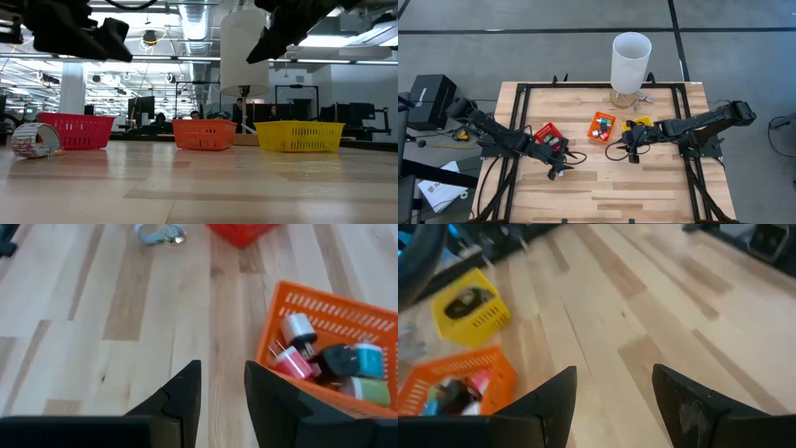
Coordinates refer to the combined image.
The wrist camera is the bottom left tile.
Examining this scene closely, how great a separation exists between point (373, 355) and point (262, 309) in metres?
0.13

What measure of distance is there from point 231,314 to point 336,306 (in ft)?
0.40

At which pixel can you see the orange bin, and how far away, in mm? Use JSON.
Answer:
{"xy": [336, 355], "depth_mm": 237}

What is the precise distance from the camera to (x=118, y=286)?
0.33 m

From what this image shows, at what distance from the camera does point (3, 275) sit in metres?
0.34

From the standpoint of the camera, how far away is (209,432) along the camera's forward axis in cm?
24.1

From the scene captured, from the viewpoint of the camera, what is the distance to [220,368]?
27.2cm

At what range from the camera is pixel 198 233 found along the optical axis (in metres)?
0.38

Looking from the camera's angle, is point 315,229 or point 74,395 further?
point 315,229

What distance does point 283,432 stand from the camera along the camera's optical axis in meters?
0.07

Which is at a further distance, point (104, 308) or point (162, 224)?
point (162, 224)

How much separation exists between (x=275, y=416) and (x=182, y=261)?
31.5cm

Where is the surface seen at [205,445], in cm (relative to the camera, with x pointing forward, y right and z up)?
(23.5, 0.6, -11.0)

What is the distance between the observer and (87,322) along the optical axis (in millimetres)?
300

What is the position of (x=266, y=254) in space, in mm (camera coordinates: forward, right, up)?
(357, 107, 128)

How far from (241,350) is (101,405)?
6.71 inches

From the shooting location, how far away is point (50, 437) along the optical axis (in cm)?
3.6
